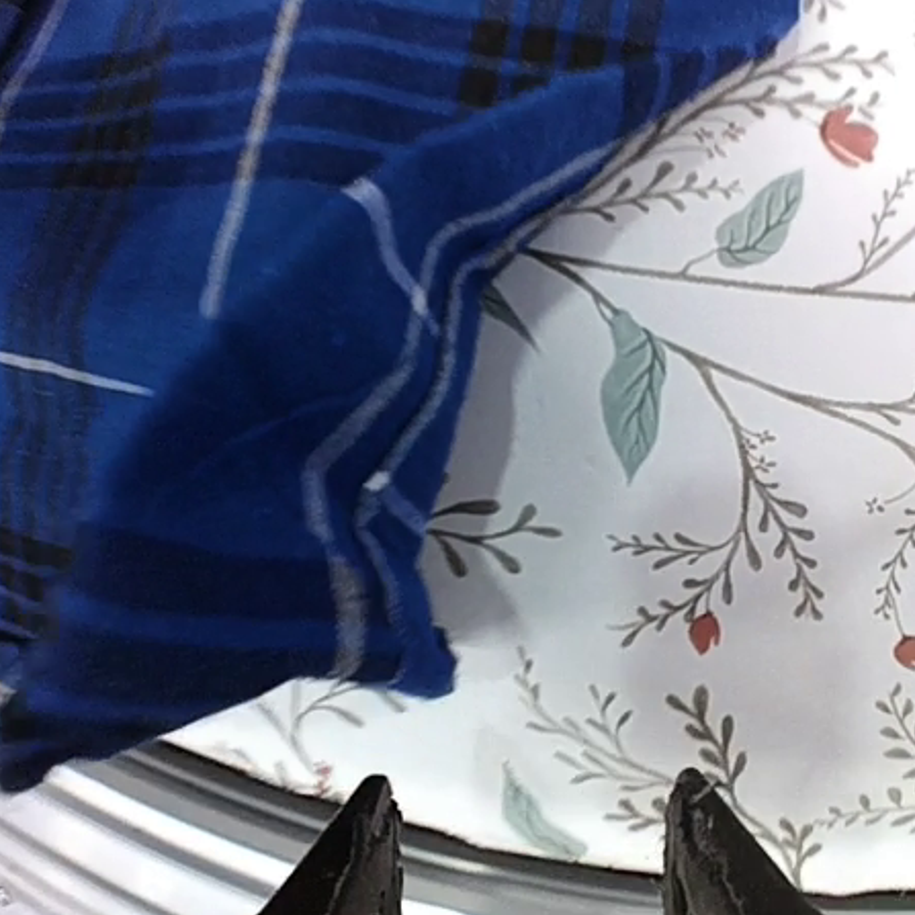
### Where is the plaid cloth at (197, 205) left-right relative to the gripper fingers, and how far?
left 2.6in

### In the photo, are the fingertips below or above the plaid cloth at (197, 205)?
below

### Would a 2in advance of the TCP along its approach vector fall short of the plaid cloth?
yes

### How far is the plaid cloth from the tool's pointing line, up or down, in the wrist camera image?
up 3.1in

